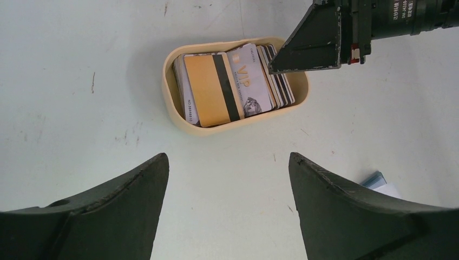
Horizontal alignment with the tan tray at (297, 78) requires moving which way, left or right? Easy: right.
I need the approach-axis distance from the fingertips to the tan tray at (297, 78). 18.4 centimeters ahead.
